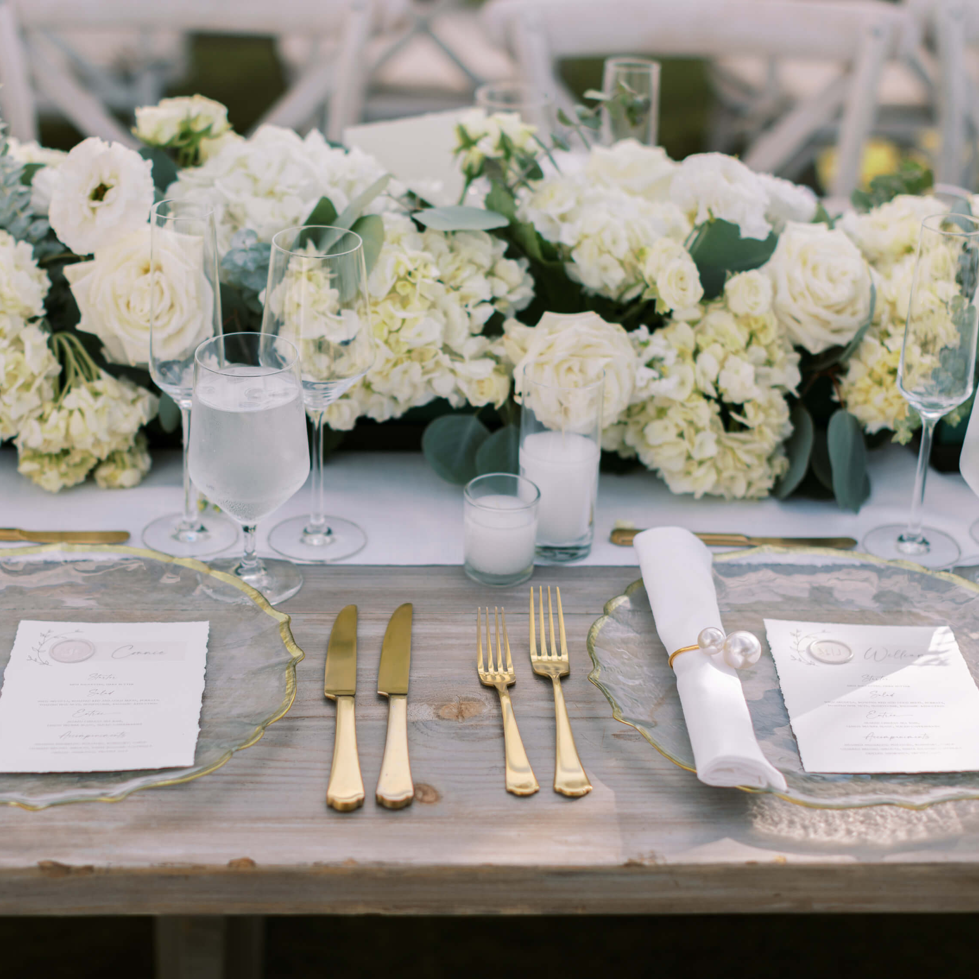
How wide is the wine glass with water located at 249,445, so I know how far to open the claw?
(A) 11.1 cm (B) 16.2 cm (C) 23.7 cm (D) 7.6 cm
D
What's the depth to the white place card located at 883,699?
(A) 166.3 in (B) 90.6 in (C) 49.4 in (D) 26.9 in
C
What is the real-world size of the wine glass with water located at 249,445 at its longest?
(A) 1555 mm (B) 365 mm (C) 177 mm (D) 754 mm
C
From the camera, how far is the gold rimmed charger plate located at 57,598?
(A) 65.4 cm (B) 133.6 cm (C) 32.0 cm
B
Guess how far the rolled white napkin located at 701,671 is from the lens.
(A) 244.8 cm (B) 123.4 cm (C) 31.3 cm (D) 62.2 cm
B
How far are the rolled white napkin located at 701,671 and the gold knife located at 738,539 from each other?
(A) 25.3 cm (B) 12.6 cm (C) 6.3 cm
A
